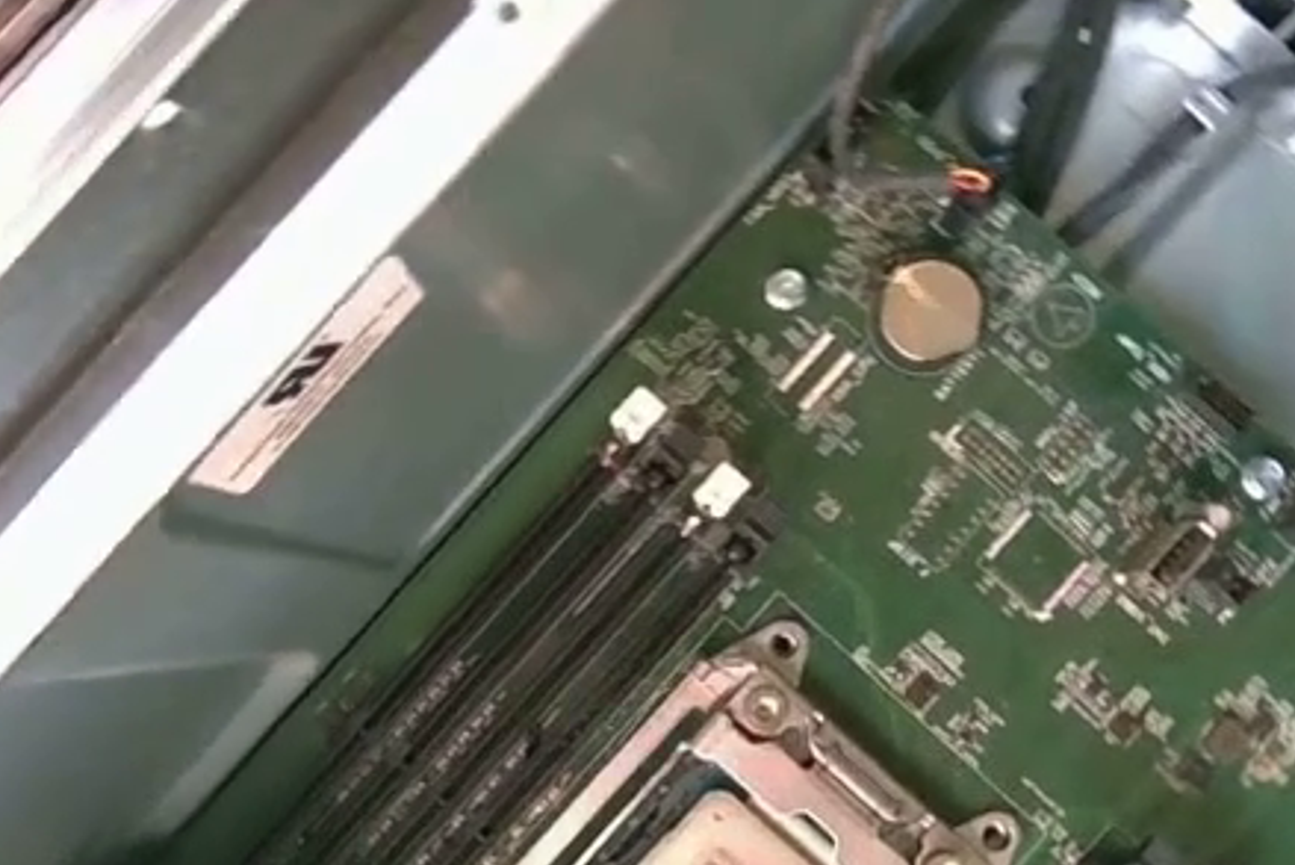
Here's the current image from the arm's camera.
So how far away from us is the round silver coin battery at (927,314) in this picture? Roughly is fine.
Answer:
223 mm.
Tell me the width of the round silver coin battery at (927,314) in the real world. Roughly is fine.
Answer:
21 mm.
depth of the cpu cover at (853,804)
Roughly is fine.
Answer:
222 mm.
